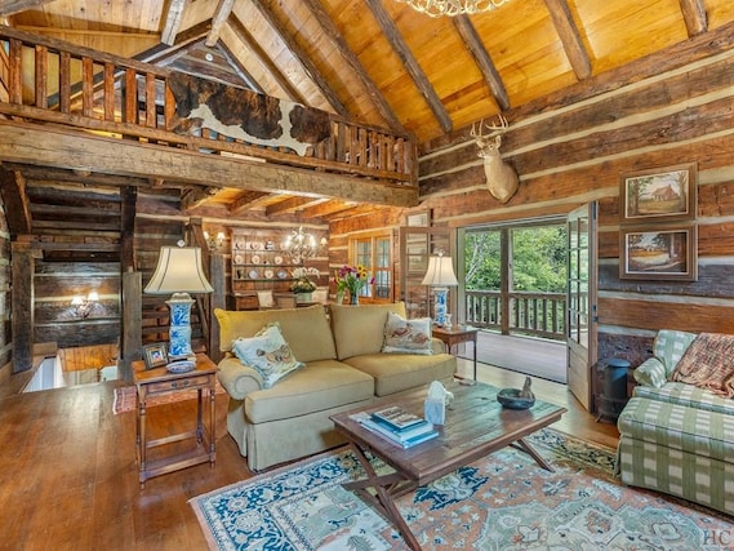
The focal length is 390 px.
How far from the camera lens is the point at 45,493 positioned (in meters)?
2.40

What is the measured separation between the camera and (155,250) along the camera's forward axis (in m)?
7.61

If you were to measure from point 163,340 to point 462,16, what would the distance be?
21.3 feet

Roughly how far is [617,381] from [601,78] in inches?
114

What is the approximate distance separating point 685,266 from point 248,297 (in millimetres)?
7163

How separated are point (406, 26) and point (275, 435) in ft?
15.1

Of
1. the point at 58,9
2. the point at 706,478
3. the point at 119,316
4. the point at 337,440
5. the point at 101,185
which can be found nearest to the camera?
the point at 706,478

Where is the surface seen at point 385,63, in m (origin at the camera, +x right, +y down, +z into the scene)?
(0.24, -2.80, 5.13)

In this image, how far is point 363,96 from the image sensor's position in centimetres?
574

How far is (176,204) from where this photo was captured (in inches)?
302

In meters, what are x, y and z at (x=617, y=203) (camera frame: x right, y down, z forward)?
(2.41, -0.69, 3.70)

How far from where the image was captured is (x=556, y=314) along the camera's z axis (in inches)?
288

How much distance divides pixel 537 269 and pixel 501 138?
4727 mm

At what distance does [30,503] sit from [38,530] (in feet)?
1.09

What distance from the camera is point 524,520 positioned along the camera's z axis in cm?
211

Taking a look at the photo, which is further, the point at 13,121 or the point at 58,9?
the point at 58,9

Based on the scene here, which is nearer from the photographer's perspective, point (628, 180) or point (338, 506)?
point (338, 506)

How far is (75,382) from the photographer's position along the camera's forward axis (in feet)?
23.2

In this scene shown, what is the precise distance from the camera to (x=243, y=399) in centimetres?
281

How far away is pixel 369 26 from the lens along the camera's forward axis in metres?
4.78

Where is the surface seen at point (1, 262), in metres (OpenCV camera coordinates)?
(-4.53, -0.16, 4.87)

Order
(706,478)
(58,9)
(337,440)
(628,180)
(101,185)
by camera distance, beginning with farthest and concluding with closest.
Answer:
(101,185)
(58,9)
(628,180)
(337,440)
(706,478)

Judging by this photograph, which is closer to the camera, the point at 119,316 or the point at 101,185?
the point at 101,185
